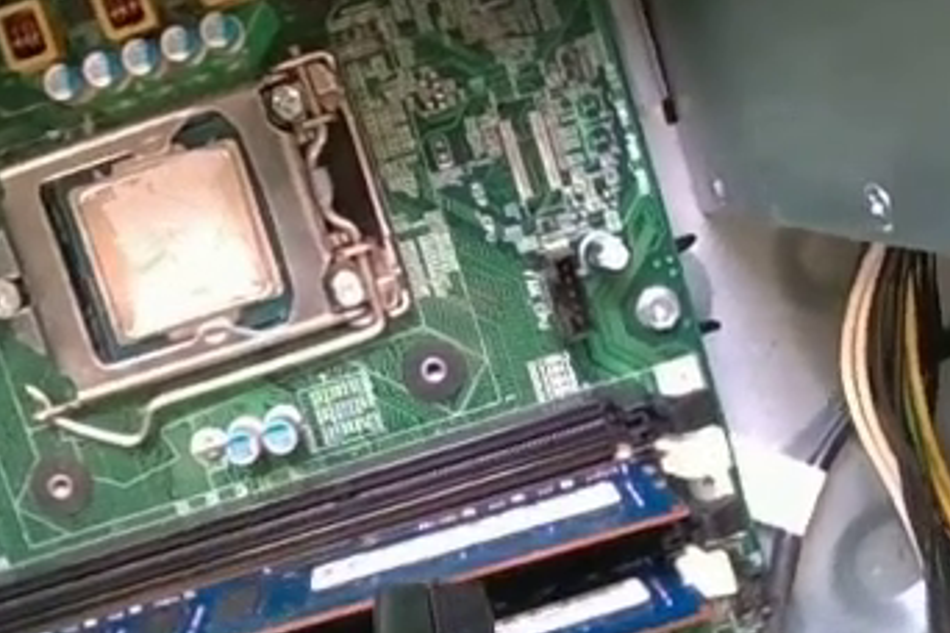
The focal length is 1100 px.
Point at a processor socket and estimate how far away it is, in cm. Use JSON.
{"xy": [193, 251], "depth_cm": 20.0}
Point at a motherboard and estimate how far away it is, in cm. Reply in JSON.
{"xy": [45, 137], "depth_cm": 20.3}
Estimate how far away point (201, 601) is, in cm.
19.7
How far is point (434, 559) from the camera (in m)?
0.188
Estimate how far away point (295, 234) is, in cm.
20.0
